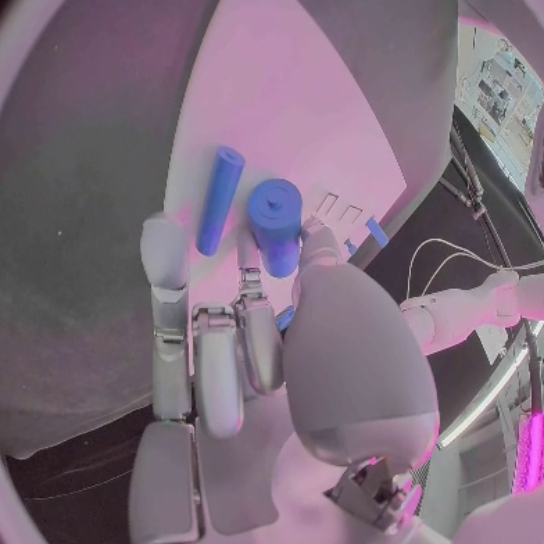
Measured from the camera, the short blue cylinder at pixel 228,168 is 7.3 cm away.
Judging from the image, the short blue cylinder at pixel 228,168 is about 4.8 cm long.
